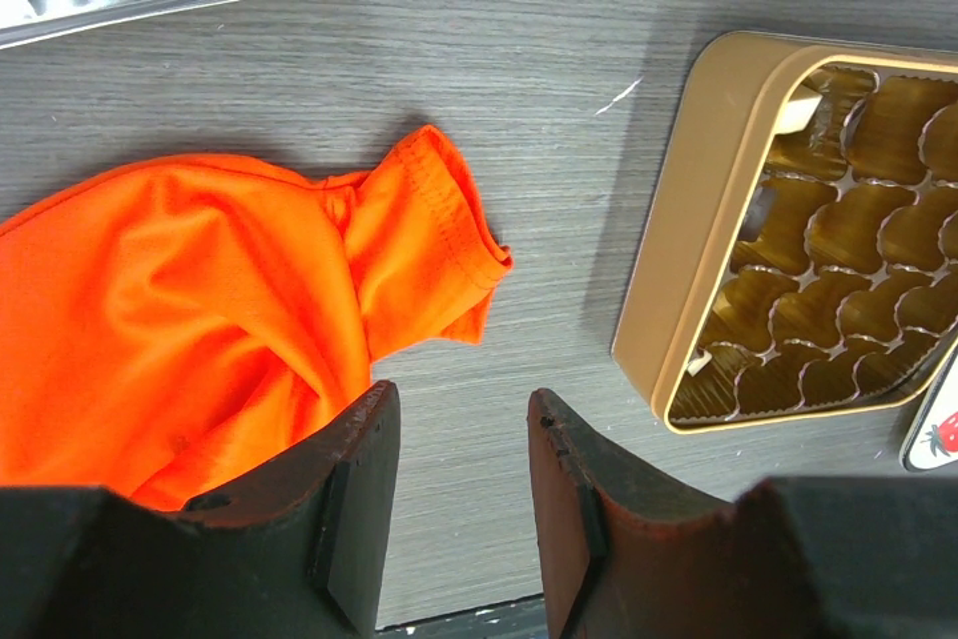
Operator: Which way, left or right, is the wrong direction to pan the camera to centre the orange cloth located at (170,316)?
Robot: right
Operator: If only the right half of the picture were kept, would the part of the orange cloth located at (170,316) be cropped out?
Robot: yes
